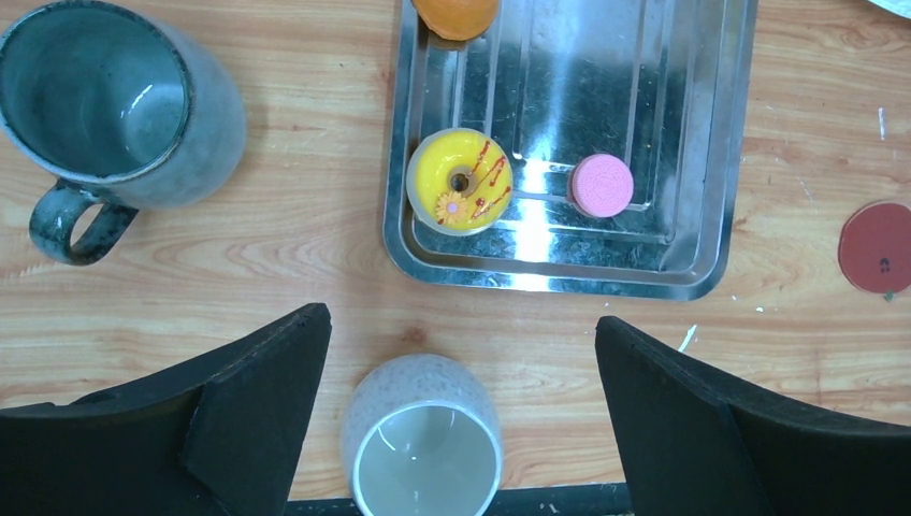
If I crop a thin strip at a time from the right side, which of the off-white mug at pixel (422, 440) or the grey mug at pixel (121, 102) stays in the picture longer?
A. the grey mug
B. the off-white mug

A

Viewing this image upside down (turned, not mirrored), which side of the grey mug at pixel (121, 102) is the off-white mug at pixel (422, 440) on, right or left?
A. right
B. left

B

Picture a shutter sliding down over the image from the top. Which gets covered first: the off-white mug at pixel (422, 440) or the yellow donut cake at pixel (460, 171)?
A. the off-white mug
B. the yellow donut cake

B

